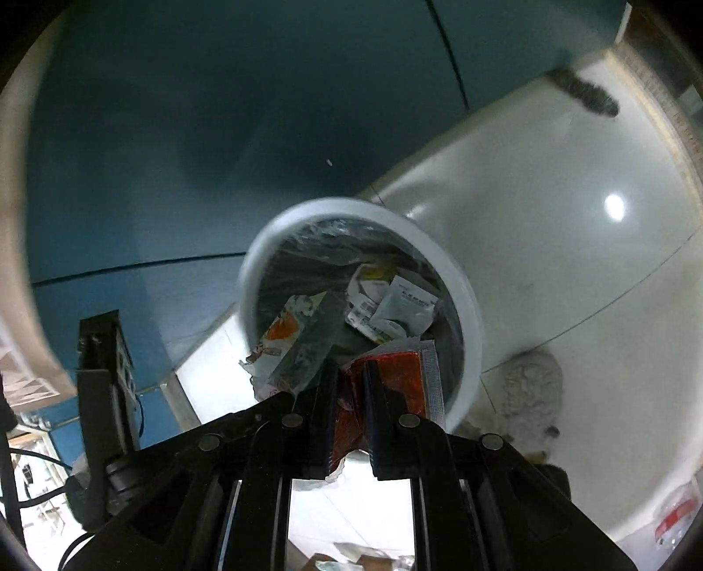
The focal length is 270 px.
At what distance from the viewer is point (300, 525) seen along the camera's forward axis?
0.711 m

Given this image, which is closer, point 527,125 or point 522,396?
point 527,125

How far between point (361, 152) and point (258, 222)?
0.133 m

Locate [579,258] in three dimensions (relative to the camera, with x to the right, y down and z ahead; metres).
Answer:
(0.294, -0.046, 0.255)

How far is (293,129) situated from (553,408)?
467mm

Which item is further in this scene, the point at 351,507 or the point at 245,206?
the point at 351,507

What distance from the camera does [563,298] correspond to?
275 millimetres

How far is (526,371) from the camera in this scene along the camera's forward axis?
1.029 ft

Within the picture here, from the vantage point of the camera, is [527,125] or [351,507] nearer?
[527,125]

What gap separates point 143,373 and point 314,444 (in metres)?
0.829

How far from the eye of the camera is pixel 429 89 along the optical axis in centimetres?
18.9

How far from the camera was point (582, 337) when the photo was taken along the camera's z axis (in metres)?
0.265

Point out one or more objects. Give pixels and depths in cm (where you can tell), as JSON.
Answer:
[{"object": "grey slipper", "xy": [532, 387], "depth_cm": 31.1}, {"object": "bin", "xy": [465, 307]}, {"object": "orange-print wrapper", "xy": [289, 343]}, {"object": "bottle", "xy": [672, 522]}, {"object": "crumpled red packet", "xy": [395, 377], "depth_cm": 11.6}]

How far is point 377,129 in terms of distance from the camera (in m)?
0.225

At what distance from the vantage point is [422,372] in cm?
11.7

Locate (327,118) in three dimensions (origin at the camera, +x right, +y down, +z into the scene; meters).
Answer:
(-0.018, -0.135, 0.176)

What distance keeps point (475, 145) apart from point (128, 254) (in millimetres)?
406

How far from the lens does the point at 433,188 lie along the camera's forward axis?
334 millimetres
